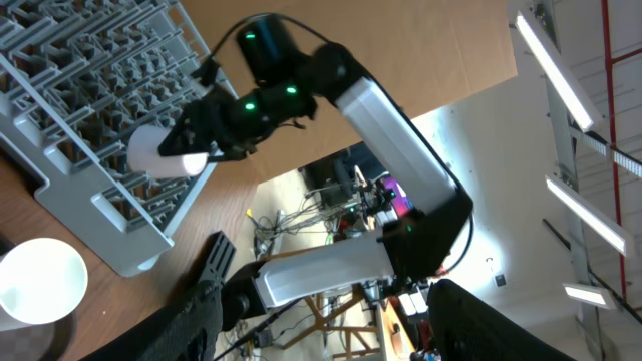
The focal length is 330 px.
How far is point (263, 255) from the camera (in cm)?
276.6
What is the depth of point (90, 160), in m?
0.378
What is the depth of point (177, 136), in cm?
42.2
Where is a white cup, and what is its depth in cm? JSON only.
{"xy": [43, 269], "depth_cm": 29.6}
